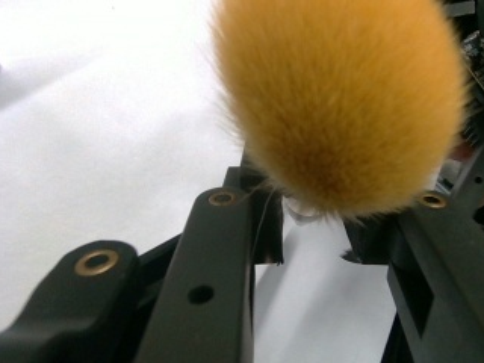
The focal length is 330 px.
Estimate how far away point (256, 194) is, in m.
0.089
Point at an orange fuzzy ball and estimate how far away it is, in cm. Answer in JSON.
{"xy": [341, 68], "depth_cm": 6.0}
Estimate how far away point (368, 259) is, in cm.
9.3
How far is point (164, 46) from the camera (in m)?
0.247
